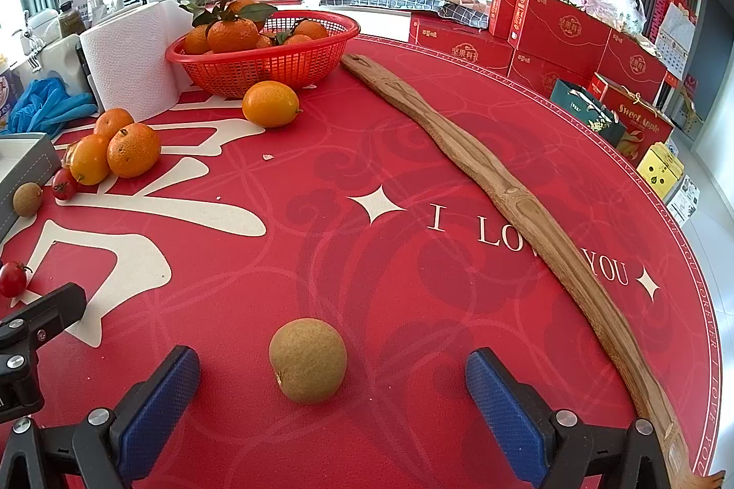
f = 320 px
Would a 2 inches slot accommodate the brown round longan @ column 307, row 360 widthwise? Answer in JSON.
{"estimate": true}
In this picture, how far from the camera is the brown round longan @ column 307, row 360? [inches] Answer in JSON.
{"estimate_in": 3.6}
